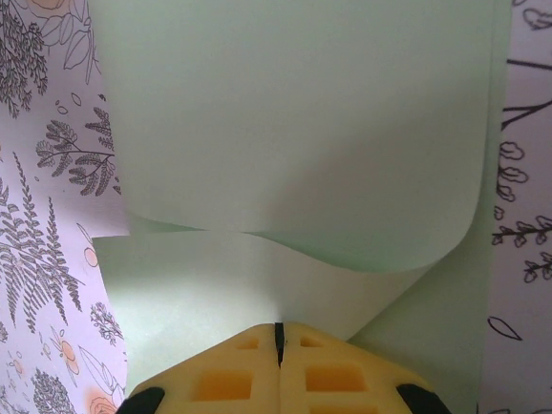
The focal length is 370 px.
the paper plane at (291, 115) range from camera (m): 0.078
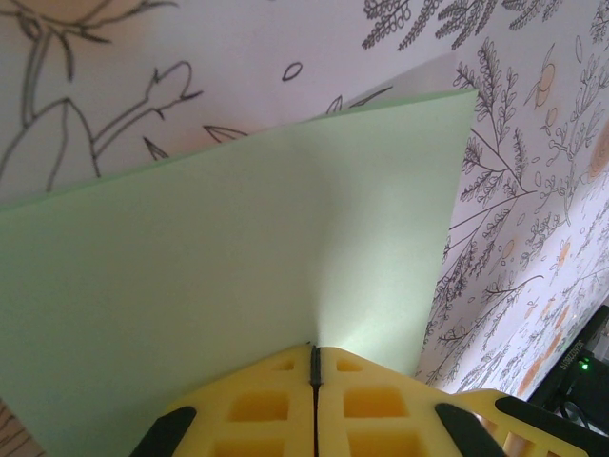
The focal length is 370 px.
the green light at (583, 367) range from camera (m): 0.377
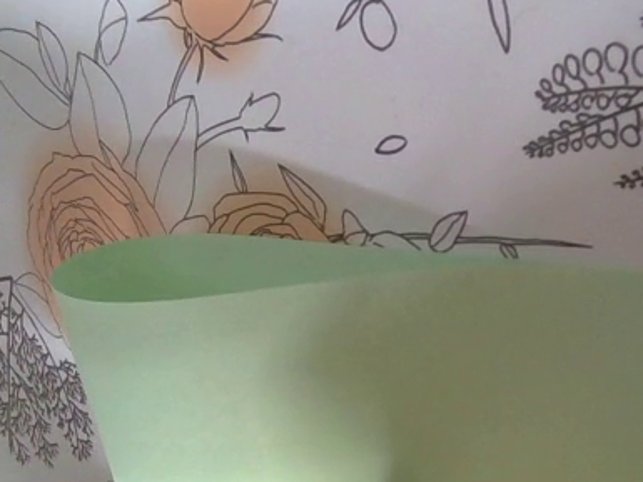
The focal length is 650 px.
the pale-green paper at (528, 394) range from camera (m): 0.073
